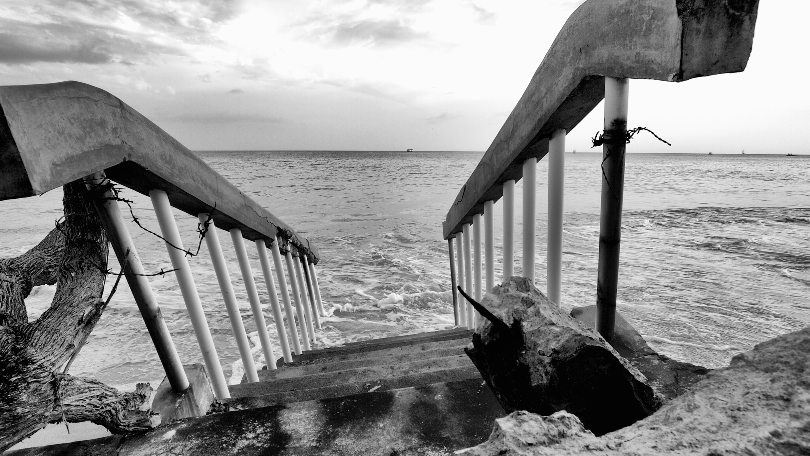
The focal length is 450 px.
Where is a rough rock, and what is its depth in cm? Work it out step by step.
Pixel: (554, 362)
Opposite edges: (481, 313), (643, 417)
Span in the image = √((643 − 481)² + (417 − 313)²) = 193 px
True span ≈ 49.9 cm
Depth = focal length × true span ÷ span in the image = 450 × 49.9 ÷ 193 = 116.3 cm
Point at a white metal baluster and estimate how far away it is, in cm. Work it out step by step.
Pixel: (137, 280)
Opposite edges: (93, 174), (182, 389)
Span in the image = √((182 − 93)² + (389 − 174)²) = 233 px
True span ≈ 79.4 cm
Depth = focal length × true span ÷ span in the image = 450 × 79.4 ÷ 233 = 153.3 cm
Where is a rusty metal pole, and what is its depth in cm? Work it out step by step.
Pixel: (610, 202)
Opposite edges: (605, 338), (618, 79)
Span in the image = √((618 − 605)² + (338 − 79)²) = 259 px
True span ≈ 85.1 cm
Depth = focal length × true span ÷ span in the image = 450 × 85.1 ÷ 259 = 147.9 cm
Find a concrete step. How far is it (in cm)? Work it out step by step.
Pixel: (354, 388)
Opposite edges: (224, 402), (479, 371)
Span in the image = √((479 − 224)² + (402 − 371)²) = 257 px
True span ≈ 108.1 cm
Depth = focal length × true span ÷ span in the image = 450 × 108.1 ÷ 257 = 189.3 cm
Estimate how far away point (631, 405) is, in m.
1.10
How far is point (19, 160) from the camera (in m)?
0.94
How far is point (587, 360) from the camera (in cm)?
112.7
